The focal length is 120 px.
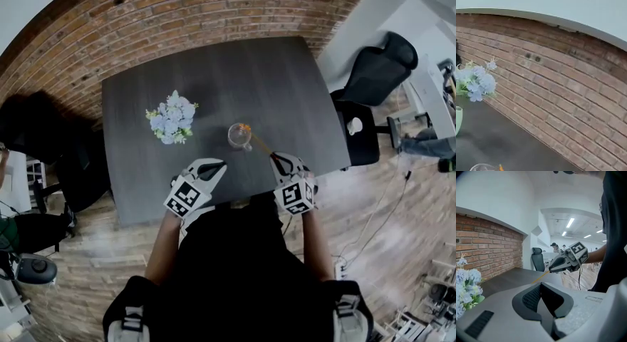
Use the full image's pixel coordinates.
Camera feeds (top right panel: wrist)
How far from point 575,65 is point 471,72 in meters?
0.574

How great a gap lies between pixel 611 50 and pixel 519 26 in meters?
0.599

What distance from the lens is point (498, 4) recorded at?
2.570 ft

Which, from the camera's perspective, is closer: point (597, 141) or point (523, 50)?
point (597, 141)

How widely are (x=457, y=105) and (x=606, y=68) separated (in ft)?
2.897

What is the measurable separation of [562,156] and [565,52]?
61.4 cm

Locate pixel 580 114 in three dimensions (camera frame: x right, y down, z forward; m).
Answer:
(0.225, 0.153, 0.703)

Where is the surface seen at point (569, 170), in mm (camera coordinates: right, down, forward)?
(173, 437, 577)

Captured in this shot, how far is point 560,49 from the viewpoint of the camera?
774mm

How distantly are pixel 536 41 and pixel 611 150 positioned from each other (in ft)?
2.584

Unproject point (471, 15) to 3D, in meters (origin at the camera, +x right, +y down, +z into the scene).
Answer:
(-0.615, -0.721, 1.043)

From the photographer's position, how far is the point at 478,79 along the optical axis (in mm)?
324

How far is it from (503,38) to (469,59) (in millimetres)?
387

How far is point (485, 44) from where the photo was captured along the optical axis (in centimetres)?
95.4

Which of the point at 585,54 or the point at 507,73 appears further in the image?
the point at 507,73

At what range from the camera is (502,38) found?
2.975 ft

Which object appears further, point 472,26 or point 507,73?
point 472,26

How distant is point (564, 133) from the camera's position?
71.5cm

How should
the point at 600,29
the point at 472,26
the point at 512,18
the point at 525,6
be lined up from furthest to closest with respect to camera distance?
1. the point at 472,26
2. the point at 512,18
3. the point at 525,6
4. the point at 600,29

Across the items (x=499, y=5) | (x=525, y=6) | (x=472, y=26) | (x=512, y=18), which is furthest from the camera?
(x=472, y=26)

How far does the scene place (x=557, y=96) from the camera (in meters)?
0.753

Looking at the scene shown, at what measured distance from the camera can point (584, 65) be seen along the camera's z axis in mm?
726

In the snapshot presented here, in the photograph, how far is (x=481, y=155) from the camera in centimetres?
37.2
